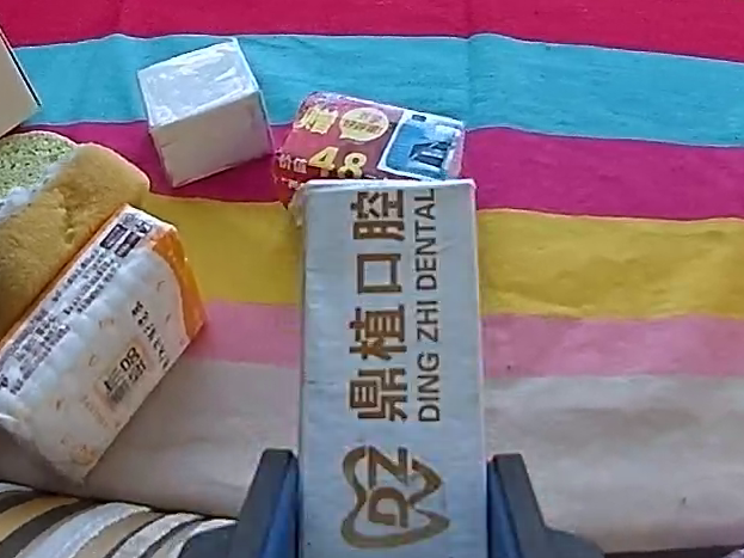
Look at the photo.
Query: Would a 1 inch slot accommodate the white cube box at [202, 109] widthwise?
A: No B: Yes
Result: A: No
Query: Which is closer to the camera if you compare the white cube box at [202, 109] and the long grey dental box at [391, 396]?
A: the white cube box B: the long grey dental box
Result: B: the long grey dental box
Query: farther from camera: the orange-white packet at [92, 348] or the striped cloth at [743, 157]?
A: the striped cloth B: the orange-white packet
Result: A: the striped cloth
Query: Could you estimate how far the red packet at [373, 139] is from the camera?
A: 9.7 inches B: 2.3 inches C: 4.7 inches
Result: A: 9.7 inches
